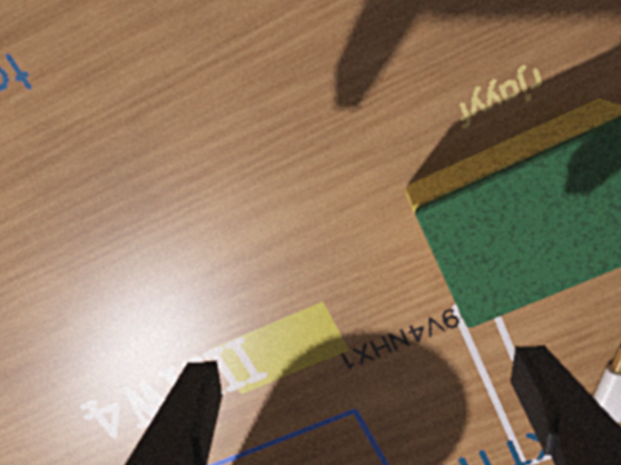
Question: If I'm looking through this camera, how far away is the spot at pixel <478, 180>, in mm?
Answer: It's roughly 191mm from the lens.

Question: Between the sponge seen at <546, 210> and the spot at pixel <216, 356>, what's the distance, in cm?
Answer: Somewhere around 16.1cm.

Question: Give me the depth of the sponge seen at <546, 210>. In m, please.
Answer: That's 0.191m.

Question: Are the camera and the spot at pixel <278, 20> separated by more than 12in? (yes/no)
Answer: no

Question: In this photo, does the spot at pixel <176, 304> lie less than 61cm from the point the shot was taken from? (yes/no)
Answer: yes

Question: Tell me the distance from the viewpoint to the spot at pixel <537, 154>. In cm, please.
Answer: About 18.7cm from the camera.

